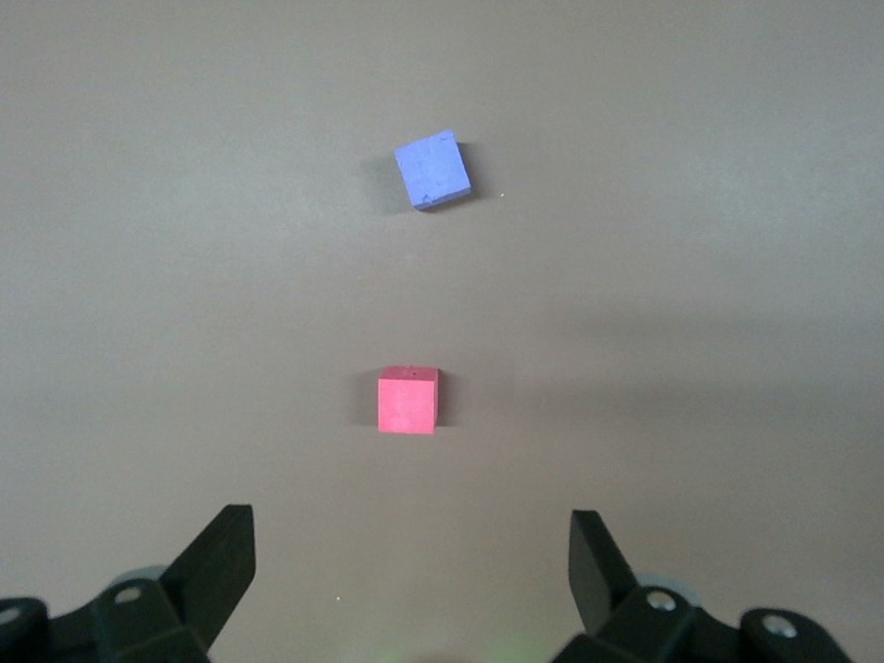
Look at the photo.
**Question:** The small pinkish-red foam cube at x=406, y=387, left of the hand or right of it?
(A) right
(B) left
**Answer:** B

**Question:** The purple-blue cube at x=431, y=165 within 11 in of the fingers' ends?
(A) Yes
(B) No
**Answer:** B

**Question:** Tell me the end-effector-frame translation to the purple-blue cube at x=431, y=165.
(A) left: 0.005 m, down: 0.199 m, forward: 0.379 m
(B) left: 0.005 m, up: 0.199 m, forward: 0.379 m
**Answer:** B

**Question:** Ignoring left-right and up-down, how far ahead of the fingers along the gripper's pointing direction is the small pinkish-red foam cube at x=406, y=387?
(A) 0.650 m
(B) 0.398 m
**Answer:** B

